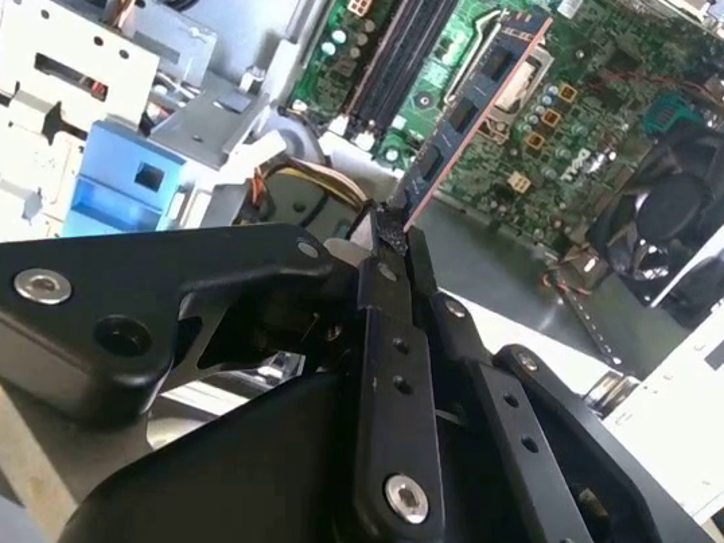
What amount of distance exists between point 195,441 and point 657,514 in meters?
0.071

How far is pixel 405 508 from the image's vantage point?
2.47 inches

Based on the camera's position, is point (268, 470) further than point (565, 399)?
No

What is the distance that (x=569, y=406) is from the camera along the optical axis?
0.339 ft

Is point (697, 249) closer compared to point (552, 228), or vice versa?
point (697, 249)

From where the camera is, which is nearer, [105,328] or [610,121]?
[105,328]

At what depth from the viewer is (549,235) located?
41.2 cm

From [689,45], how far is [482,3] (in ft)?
0.425

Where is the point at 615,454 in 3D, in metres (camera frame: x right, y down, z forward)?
(0.045, 0.032, 0.092)

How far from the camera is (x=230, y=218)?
30.4cm

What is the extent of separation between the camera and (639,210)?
31.9 cm

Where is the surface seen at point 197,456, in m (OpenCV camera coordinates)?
(-0.020, 0.022, 0.065)

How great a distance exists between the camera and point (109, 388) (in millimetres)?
64

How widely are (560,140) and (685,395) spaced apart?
0.309 metres

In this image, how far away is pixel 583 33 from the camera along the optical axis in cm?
34.1

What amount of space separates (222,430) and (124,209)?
19.5 centimetres

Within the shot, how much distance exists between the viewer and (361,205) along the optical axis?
387 mm

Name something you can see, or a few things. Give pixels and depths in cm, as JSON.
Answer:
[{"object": "ram", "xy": [486, 82], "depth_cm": 15.5}]
